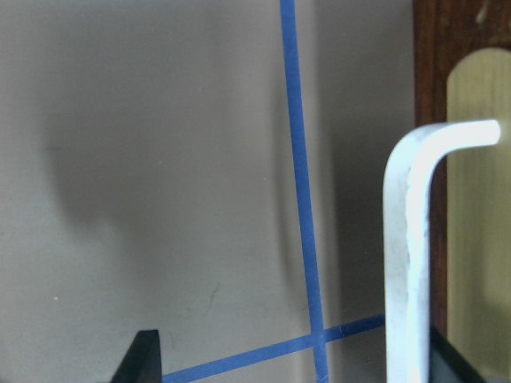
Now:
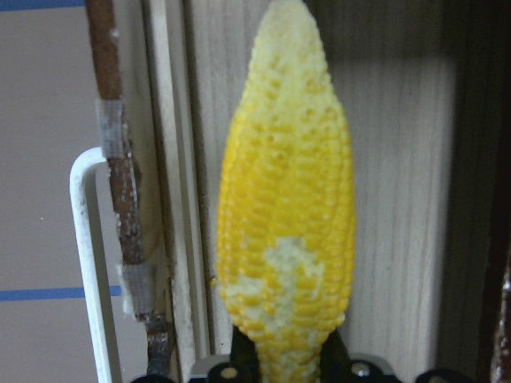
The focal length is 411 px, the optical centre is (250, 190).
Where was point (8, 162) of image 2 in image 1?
[49, 211]
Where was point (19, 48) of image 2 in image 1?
[67, 56]
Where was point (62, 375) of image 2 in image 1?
out of view
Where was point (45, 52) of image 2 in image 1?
[103, 62]
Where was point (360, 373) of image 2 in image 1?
on the gripper
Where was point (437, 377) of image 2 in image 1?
on the gripper
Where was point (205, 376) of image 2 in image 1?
on the gripper
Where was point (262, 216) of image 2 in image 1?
out of view
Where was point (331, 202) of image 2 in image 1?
out of view
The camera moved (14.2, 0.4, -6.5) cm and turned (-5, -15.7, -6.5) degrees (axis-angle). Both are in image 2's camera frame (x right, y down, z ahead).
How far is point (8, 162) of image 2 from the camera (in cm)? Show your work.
Match in image 1: (49, 211)
Lens distortion: small
Without the rotation = (49, 211) rotated by (5, 15.7, 6.5) degrees = (176, 160)
Parallax in x = 176 - 8 = 168 px
Pixels from centre = 176 - 250 = -74 px
Depth = (focal length · move right - pixels from centre · move ahead) / parallax = (411 · 14.2 - (-74) · (-6.5)) / 168 = (5836.2 - 481) / 168 = 5355.2 / 168 = 31.9 cm
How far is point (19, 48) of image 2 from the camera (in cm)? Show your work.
Match in image 1: (67, 56)
Lens distortion: small
Without the rotation = (67, 56) rotated by (5, 15.7, 6.5) degrees = (203, 14)
Parallax in x = 203 - 19 = 184 px
Pixels from centre = 203 - 250 = -47 px
Depth = (focal length · move right - pixels from centre · move ahead) / parallax = (411 · 14.2 - (-47) · (-6.5)) / 184 = (5836.2 - 305.5) / 184 = 5530.7 / 184 = 30.1 cm
